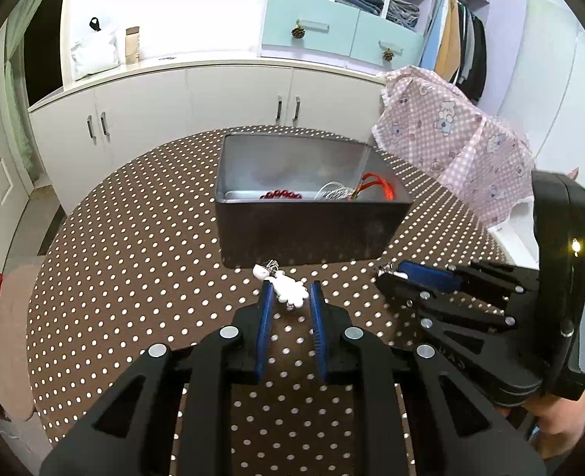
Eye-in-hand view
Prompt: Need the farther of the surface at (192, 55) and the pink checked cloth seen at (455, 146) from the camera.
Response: surface at (192, 55)

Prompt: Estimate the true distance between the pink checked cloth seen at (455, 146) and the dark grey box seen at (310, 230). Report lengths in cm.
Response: 73.8

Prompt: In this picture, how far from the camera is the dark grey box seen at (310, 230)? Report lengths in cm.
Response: 15.7

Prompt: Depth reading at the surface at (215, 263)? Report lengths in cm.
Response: 17.7

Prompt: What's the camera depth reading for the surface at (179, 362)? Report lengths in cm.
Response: 6.7

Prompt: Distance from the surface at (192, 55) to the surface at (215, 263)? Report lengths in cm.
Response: 102.9

